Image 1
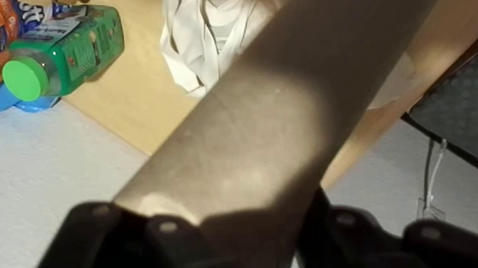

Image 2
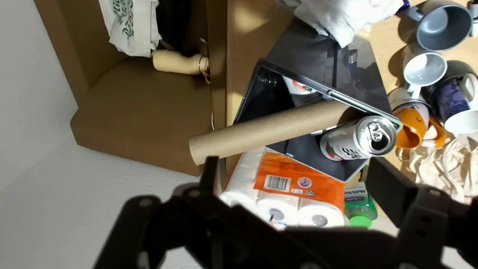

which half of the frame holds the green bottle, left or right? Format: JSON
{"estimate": "right"}
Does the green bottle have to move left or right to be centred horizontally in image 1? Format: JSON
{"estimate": "right"}
